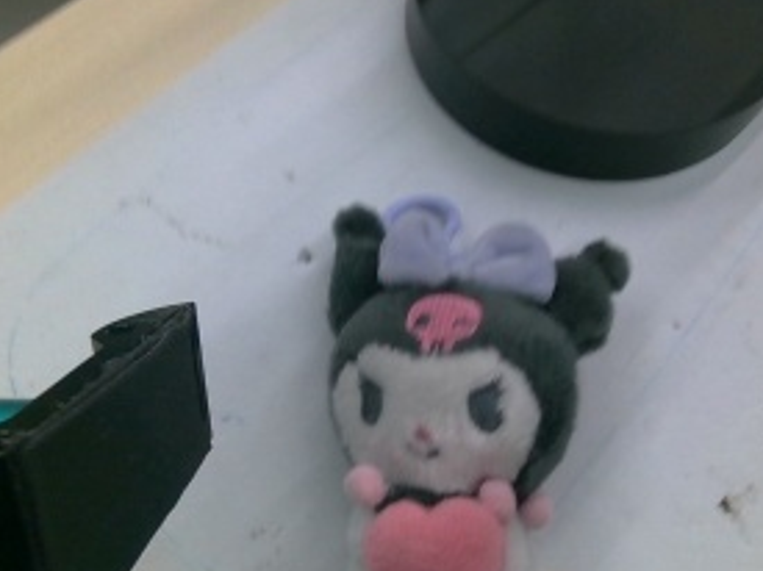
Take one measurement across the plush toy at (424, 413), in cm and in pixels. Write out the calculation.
Real size ≈ 6.0 cm
Opposite edges: (334, 413), (575, 413)
Apparent size = 575 - 334 = 241 px
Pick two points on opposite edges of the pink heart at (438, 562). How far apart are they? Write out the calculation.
Real size ≈ 2.9 cm
Opposite edges: (367, 562), (503, 562)
Apparent size = 503 - 367 = 136 px
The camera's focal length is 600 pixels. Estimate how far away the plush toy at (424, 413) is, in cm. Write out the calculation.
Distance from the camera = focal length · real size / apparent size = 600 · 6.0 / 241 = 14.9 cm
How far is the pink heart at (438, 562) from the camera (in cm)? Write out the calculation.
Distance from the camera = focal length · real size / apparent size = 600 · 2.9 / 136 = 12.8 cm
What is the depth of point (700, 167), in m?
0.225
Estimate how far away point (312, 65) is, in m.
0.238
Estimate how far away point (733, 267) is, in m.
0.210
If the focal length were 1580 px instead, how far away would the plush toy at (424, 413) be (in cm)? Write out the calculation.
Distance from the camera = focal length · real size / apparent size = 1580 · 6.0 / 241 = 39.3 cm
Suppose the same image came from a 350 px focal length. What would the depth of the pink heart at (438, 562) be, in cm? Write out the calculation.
Distance from the camera = focal length · real size / apparent size = 350 · 2.9 / 136 = 7.5 cm
